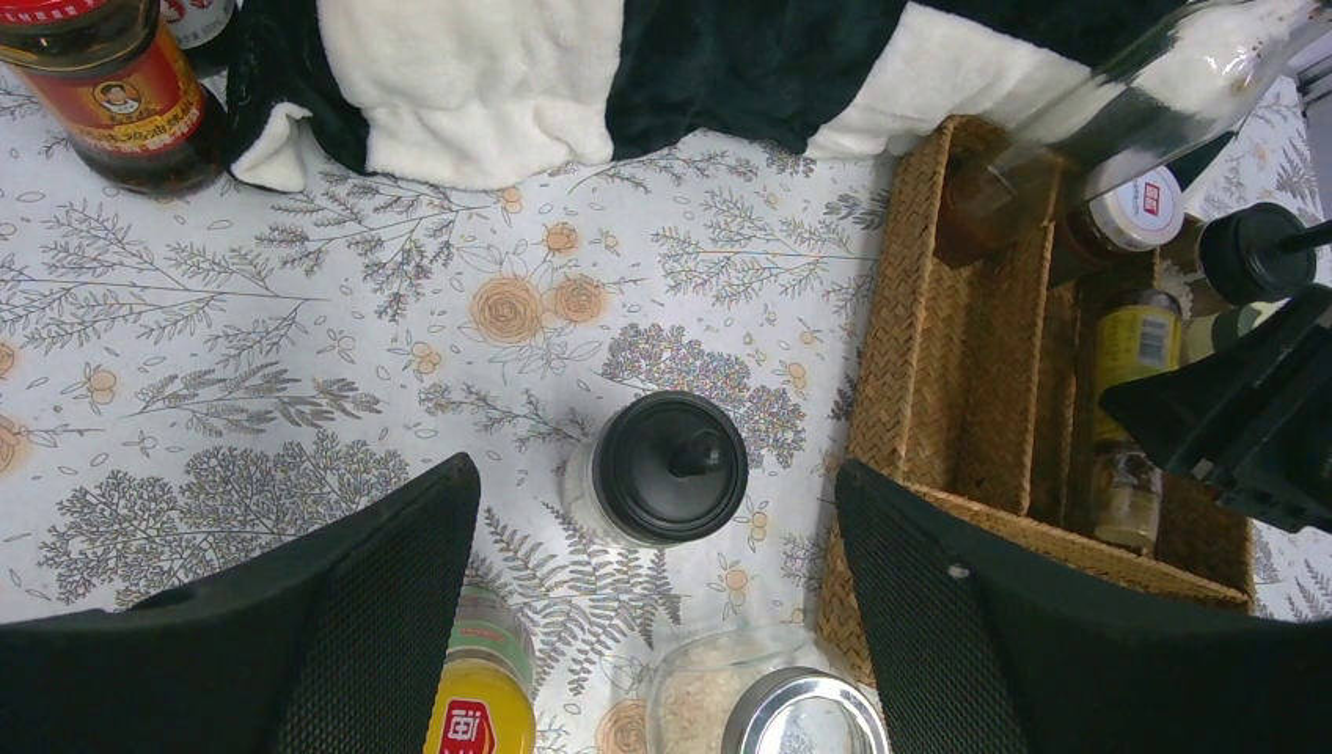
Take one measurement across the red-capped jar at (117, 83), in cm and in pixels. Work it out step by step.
Physical size ≈ 5.5 cm
Edge pixels: (60, 118), (178, 47)
Size in pixels = √((178 − 60)² + (118 − 47)²) = 138 px
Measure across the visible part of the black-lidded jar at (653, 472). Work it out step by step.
Physical size ≈ 6.0 cm
Edge pixels: (608, 423), (710, 534)
Size in pixels = √((710 − 608)² + (534 − 423)²) = 151 px
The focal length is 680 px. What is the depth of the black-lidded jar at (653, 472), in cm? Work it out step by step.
Depth = focal length × physical size ÷ size in pixels = 680 × 6.0 ÷ 151 = 27.0 cm
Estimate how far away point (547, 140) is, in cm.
38.8
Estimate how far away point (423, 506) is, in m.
0.114
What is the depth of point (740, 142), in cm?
45.1
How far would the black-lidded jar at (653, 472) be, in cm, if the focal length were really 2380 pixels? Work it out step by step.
Depth = focal length × physical size ÷ size in pixels = 2380 × 6.0 ÷ 151 = 94.6 cm
